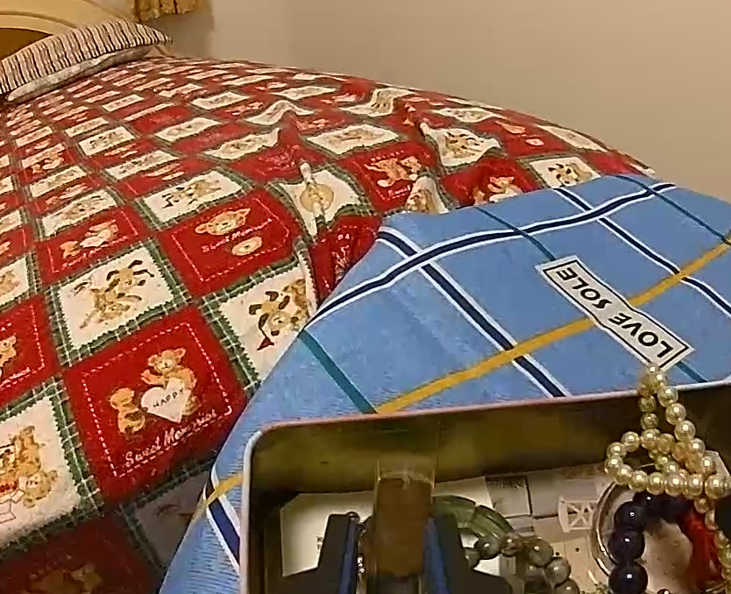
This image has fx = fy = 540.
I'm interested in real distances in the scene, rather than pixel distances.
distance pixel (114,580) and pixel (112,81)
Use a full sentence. The distance separating pixel (114,580) and pixel (112,81) is roughly 1.341 m.
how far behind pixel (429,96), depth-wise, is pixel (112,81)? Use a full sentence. The difference in camera distance, pixel (112,81) minus pixel (429,96), is 0.518 m.
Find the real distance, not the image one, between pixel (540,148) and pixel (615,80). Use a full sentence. Between pixel (540,148) and pixel (615,80), the distance is 1.000 m.
